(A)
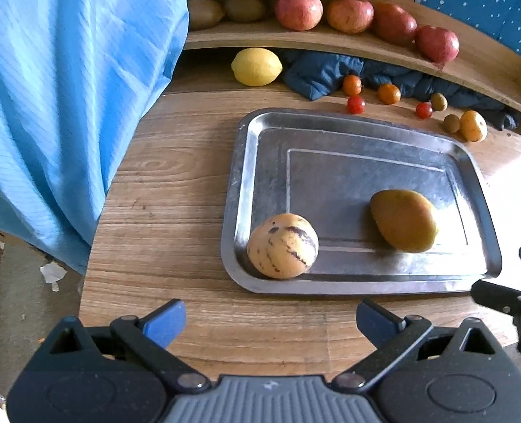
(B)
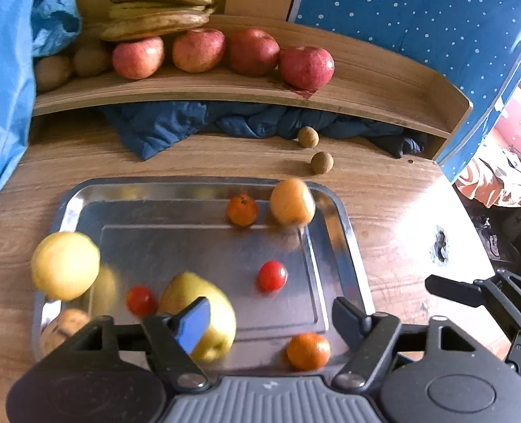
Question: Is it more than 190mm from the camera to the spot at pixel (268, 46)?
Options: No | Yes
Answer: Yes

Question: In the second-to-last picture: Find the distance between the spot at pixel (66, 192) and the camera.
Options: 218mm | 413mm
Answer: 218mm

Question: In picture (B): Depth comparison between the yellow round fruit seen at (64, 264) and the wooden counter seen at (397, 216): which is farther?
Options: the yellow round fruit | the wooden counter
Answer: the wooden counter

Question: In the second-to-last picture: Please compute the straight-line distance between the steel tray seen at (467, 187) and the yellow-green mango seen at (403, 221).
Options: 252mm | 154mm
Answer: 154mm

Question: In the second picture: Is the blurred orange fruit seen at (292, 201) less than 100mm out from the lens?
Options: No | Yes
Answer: No

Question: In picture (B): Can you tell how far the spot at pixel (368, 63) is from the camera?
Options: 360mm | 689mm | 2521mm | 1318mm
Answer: 360mm

